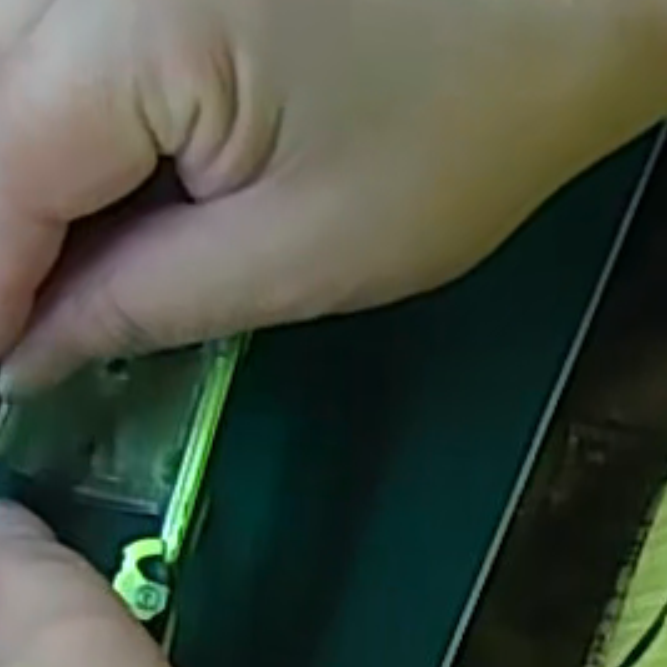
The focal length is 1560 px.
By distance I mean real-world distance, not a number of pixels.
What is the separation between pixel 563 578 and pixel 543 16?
152mm

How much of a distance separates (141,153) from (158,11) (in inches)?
0.86

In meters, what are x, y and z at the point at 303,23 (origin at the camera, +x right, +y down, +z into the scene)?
(-0.004, -0.042, 0.221)

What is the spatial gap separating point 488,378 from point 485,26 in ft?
0.298

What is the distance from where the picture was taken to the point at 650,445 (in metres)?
0.353

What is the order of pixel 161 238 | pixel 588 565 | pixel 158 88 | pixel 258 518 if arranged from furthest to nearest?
pixel 588 565 → pixel 258 518 → pixel 161 238 → pixel 158 88

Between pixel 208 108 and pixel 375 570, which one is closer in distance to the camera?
pixel 208 108

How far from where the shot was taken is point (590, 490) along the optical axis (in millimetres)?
355

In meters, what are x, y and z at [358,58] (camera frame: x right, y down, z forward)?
(0.003, -0.038, 0.225)

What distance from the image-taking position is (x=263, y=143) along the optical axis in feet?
0.752

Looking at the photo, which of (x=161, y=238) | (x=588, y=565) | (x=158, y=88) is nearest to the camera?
(x=158, y=88)

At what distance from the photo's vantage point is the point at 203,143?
22.8cm

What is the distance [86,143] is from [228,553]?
99mm

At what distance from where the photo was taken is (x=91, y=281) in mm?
254

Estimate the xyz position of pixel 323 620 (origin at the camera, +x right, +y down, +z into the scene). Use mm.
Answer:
(-2, 55, 295)

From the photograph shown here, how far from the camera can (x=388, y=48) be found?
0.741 ft

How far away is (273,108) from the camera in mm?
226

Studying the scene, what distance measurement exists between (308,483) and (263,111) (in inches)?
3.77

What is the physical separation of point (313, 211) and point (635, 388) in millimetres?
144

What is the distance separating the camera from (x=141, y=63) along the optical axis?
0.721 ft

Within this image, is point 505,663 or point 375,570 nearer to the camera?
point 375,570

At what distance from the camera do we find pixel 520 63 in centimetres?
23.6

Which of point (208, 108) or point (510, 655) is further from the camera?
point (510, 655)
